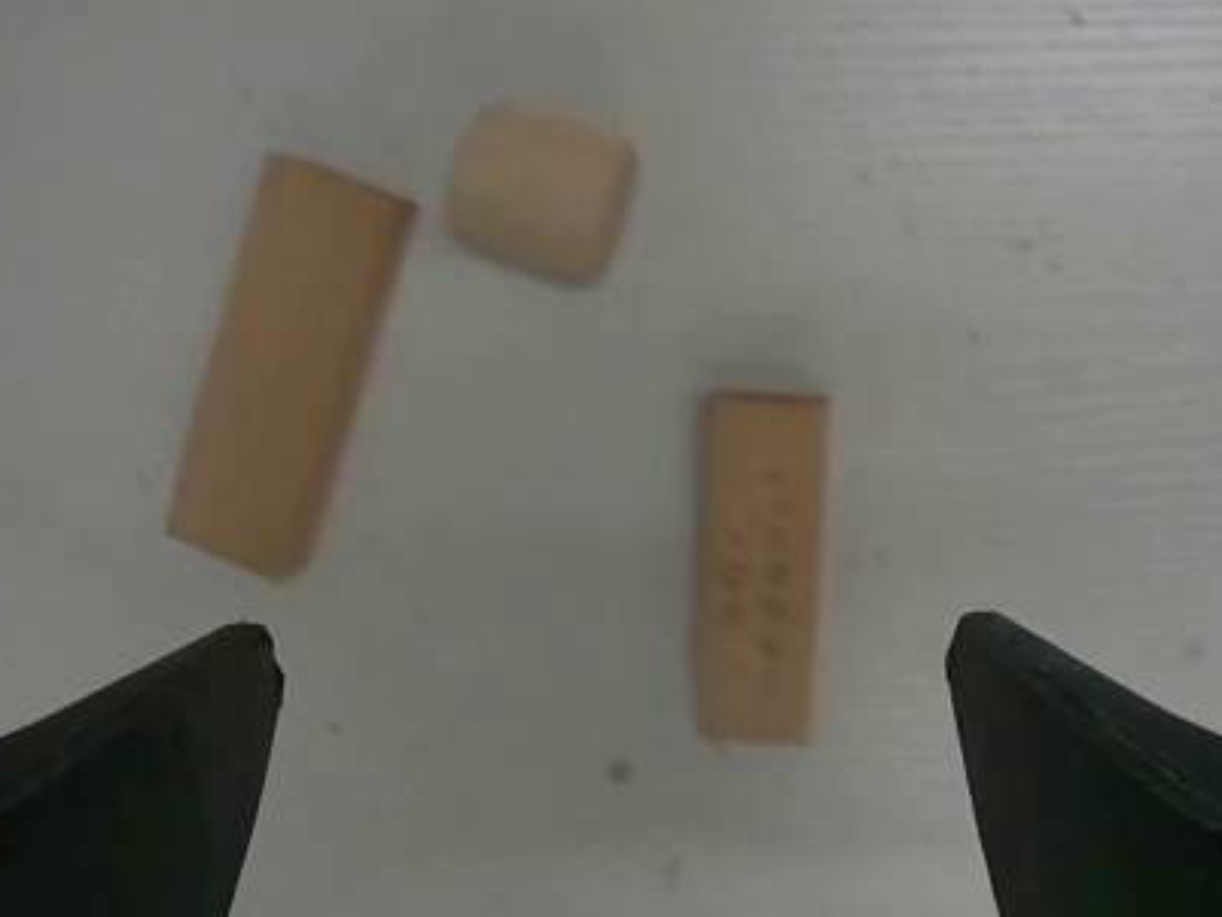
### Can you estimate how long the light-tan wood block at [327, 233] is?
89 mm

### For a 59 mm opening, is the small block at [543, 187] narrow enough?
yes

### Width across the light-tan wood block at [327, 233], please.
33 mm

### What's the distance to the light-tan wood block at [327, 233] from the camera position?
252 mm

